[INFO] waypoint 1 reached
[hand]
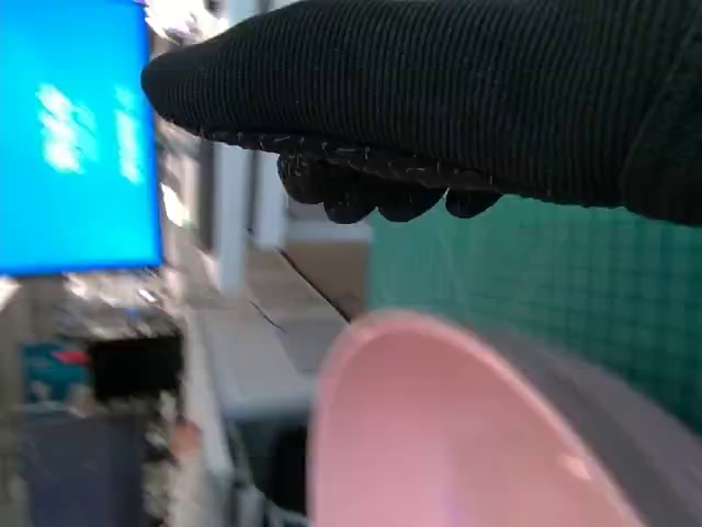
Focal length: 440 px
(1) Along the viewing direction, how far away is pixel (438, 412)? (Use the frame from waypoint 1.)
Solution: 0.202 meters
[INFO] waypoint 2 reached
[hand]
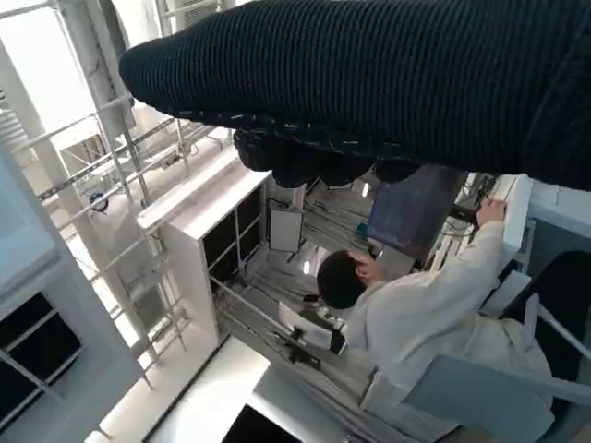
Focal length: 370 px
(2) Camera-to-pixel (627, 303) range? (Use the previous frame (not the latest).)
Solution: 0.178 meters
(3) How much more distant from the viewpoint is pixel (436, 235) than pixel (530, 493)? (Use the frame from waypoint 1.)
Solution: 0.118 meters
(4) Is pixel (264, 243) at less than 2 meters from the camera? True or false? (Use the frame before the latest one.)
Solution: True
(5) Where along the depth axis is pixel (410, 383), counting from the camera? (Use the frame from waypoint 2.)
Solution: 1.048 meters
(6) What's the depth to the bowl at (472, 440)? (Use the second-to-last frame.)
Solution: 0.198 meters
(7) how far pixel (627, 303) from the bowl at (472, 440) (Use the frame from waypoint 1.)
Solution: 0.088 meters
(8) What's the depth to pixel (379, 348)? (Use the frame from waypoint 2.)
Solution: 1.057 meters
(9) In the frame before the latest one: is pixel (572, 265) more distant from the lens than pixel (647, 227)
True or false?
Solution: True
